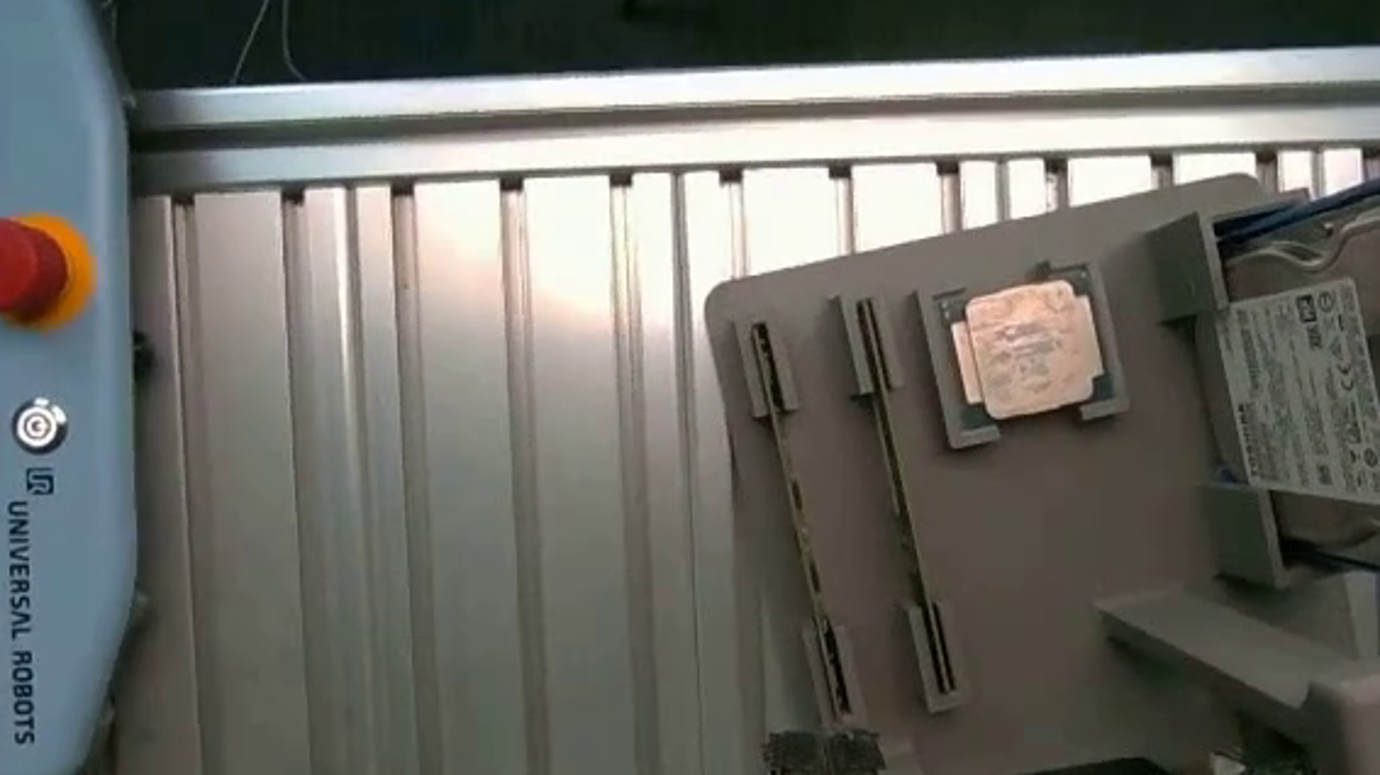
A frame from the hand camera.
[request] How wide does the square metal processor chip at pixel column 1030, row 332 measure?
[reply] It measures about 4.3 cm.
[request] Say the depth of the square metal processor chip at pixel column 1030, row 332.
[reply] It's about 33.1 cm away.
